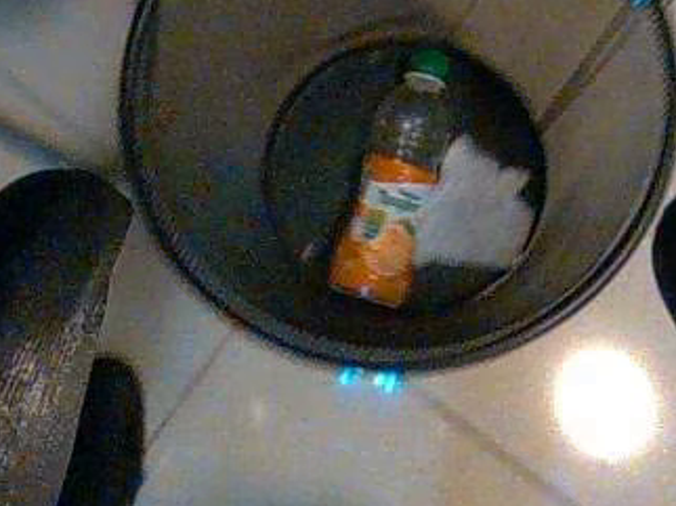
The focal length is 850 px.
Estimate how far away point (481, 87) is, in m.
0.586
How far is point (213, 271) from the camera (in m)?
0.385
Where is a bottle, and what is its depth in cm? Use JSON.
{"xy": [414, 118], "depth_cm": 57.3}
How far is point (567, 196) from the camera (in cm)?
52.5
